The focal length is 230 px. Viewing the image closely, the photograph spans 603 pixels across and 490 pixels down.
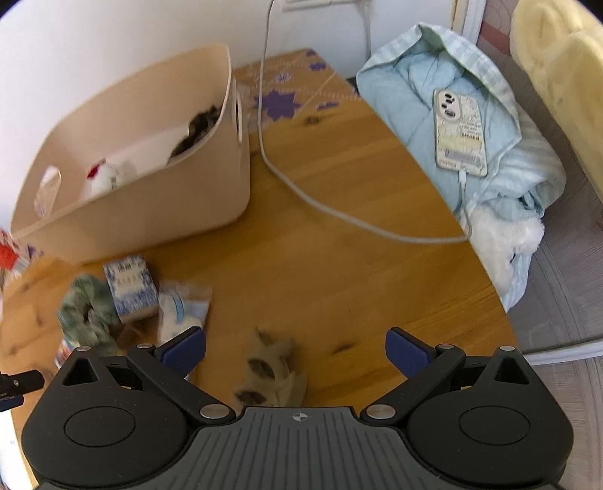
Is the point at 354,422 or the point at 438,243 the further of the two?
the point at 438,243

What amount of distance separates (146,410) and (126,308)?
0.225 meters

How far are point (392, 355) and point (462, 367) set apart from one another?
0.146ft

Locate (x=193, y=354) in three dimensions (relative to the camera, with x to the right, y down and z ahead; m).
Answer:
(-0.055, 0.051, 0.103)

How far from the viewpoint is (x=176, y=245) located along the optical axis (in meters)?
0.259

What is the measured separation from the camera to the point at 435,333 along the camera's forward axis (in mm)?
180

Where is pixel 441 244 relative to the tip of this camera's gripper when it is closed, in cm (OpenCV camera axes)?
(14.2, -4.7, 7.6)

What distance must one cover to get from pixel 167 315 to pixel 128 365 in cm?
17.3

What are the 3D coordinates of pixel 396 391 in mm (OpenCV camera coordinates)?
(30, 43, 60)

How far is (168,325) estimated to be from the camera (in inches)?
8.53

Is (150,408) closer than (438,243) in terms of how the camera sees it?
Yes

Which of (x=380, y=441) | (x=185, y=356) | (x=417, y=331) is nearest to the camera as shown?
(x=380, y=441)

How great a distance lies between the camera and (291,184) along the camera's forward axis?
254 millimetres

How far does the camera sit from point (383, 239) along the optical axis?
218mm

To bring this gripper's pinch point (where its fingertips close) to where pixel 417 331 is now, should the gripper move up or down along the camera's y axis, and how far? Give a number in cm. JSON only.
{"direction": "down", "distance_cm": 3.3}

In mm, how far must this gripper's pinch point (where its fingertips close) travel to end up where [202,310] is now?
142

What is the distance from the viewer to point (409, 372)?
0.306 feet

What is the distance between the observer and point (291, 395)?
173mm

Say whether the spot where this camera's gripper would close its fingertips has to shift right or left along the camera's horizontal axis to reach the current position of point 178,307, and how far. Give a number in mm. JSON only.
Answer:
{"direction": "left", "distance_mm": 135}

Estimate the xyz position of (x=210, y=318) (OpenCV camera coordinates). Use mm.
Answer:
(-92, 66, 221)

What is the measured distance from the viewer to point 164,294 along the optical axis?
0.234 metres

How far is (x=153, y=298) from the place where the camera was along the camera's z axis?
0.724 ft

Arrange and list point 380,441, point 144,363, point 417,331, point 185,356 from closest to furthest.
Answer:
point 380,441 → point 144,363 → point 185,356 → point 417,331

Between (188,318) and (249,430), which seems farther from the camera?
(188,318)

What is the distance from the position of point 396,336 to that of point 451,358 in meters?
0.037

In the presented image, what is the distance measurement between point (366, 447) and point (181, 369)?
0.089 metres

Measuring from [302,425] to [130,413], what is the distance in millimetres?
50
